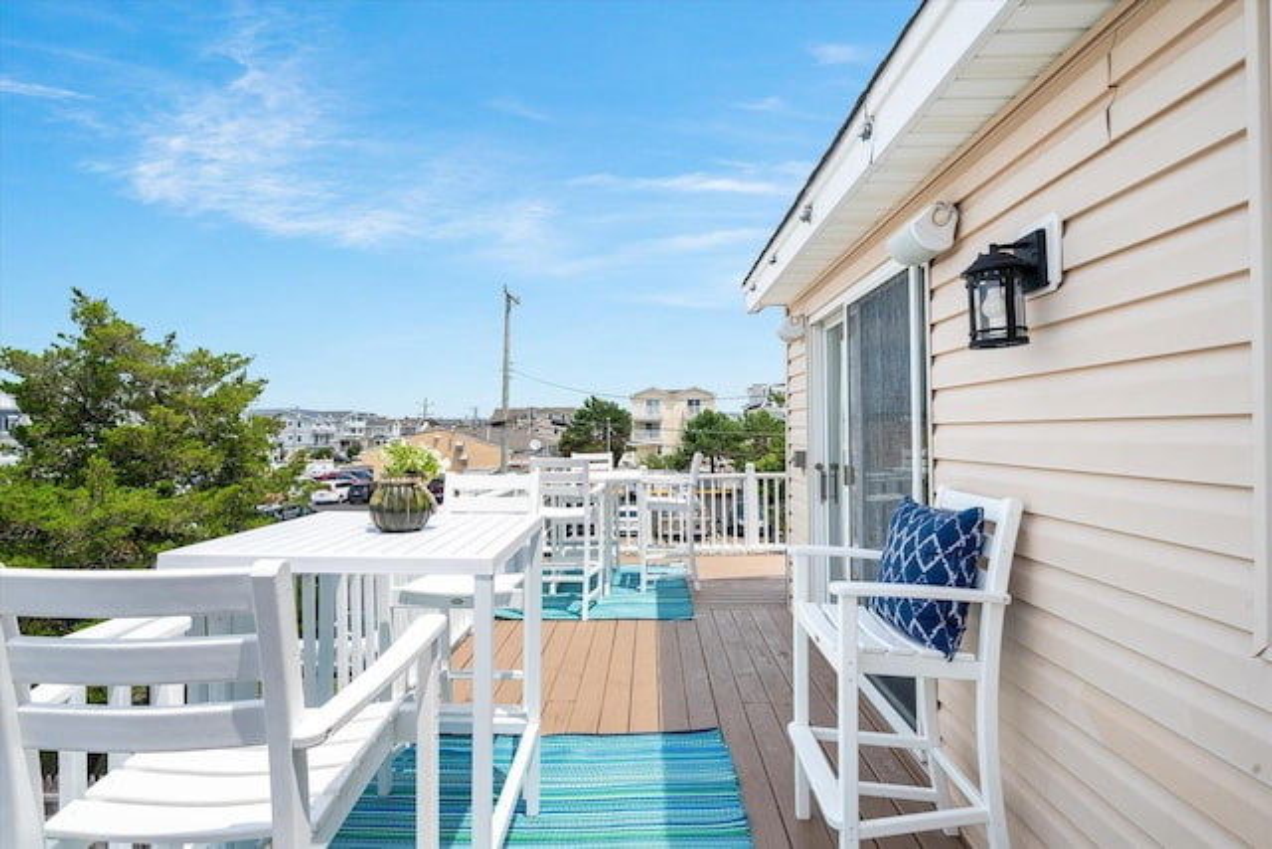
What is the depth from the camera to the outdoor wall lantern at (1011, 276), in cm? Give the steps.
Edges: (1055, 218), (970, 348)
True size across the view ~ 42.7 cm
Size in pixels = sqrt((1055 - 970)**2 + (348 - 218)**2) = 155 px
Focal length ~ 720 px
Depth = focal length * true size / size in pixels = 720 * 42.7 / 155 = 198.3 cm
